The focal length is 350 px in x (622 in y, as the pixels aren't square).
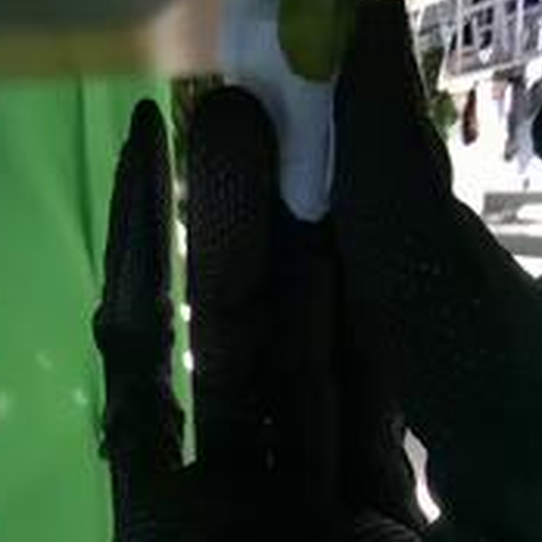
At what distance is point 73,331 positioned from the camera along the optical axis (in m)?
1.182

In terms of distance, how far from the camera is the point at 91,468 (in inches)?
49.36

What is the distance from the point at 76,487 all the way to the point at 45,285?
16.78 inches

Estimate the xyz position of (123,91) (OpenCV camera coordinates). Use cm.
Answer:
(-53.8, -36.5, 127.1)

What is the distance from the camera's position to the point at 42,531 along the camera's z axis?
112.8cm

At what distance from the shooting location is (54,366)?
1.138 meters

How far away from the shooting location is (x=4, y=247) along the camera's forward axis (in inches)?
40.15

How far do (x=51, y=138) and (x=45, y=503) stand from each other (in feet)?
2.238

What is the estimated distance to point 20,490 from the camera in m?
1.076

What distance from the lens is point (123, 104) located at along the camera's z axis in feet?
4.175

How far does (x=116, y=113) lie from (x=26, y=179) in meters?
0.323

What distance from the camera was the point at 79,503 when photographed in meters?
1.223

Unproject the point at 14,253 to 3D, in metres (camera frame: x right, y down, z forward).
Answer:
(-0.784, -0.030, 1.040)

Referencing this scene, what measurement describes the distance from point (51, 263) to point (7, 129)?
252mm

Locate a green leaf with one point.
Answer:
[316, 20]
